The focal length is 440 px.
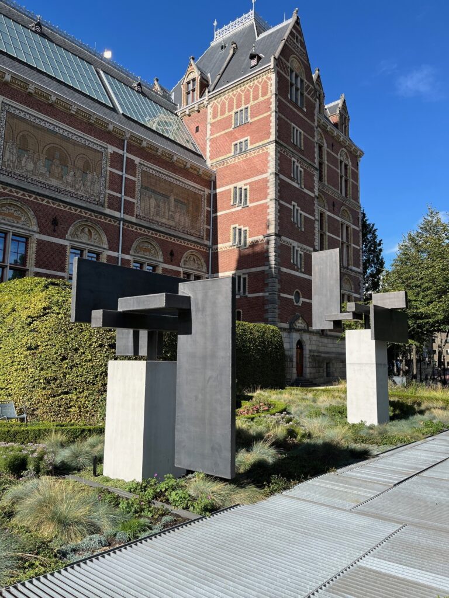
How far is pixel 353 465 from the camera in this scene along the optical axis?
787cm

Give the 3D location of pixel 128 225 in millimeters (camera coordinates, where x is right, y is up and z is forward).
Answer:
(-5399, 4144, 24797)

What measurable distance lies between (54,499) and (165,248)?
73.8 ft

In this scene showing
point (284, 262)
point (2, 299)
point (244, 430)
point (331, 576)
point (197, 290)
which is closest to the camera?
point (331, 576)

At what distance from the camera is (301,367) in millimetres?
28219

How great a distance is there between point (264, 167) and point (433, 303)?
13.1 m

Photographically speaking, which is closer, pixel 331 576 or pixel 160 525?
pixel 331 576

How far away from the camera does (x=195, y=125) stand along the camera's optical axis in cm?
3334

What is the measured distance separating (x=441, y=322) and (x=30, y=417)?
1999 centimetres

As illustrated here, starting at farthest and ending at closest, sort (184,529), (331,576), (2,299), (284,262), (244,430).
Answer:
(284,262) → (2,299) → (244,430) → (184,529) → (331,576)

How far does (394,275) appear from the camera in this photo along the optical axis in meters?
26.7

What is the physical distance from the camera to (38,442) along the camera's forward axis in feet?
29.0

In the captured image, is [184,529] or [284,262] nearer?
[184,529]

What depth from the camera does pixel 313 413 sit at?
1338 centimetres

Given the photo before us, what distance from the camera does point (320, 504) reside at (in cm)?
566

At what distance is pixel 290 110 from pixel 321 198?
6842 millimetres

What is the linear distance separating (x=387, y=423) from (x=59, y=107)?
20674 millimetres

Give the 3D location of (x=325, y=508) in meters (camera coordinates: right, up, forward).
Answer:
(1.27, -2.62, 5.49)

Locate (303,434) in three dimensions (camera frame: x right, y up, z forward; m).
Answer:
(1.80, -3.08, 9.98)

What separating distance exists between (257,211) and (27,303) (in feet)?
60.4

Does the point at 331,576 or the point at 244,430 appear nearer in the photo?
the point at 331,576

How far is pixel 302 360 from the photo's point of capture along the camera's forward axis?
28.5 metres

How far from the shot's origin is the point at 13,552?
13.4 ft
